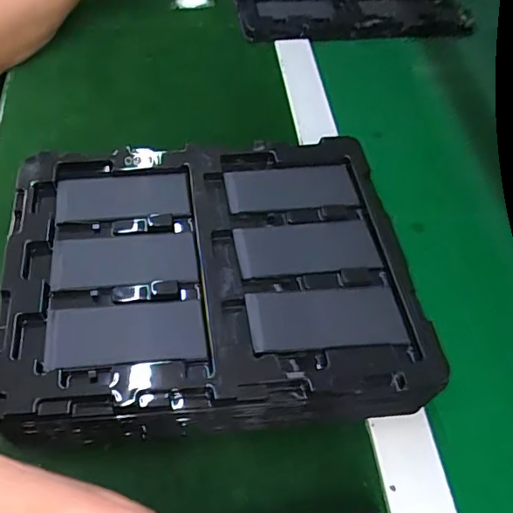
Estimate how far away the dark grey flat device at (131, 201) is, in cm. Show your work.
Edges: (55, 202), (188, 194)
Actual span ≈ 10.2 cm
Apparent span = √((188 − 55)² + (202 − 194)²) = 133 px
Focal length ≈ 500 px
Distance = focal length × actual span ÷ apparent span = 500 × 10.2 ÷ 133 = 38.3 cm
